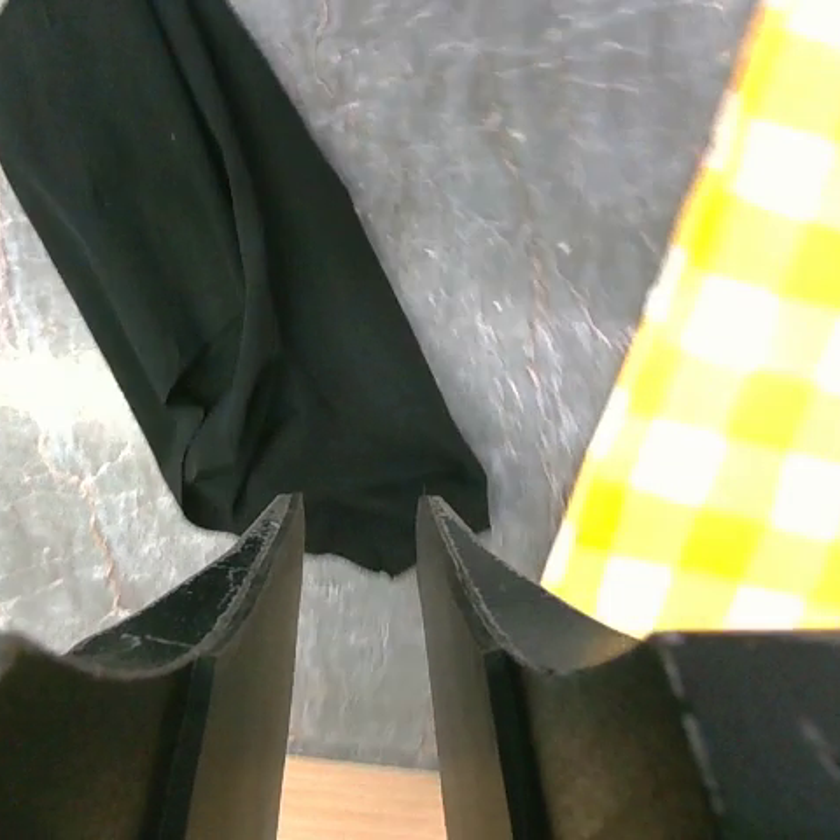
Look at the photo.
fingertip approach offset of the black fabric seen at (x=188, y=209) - 11.8 centimeters
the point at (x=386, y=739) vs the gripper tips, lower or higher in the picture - lower
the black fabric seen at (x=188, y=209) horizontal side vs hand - left
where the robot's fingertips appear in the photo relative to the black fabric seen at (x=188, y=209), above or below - below
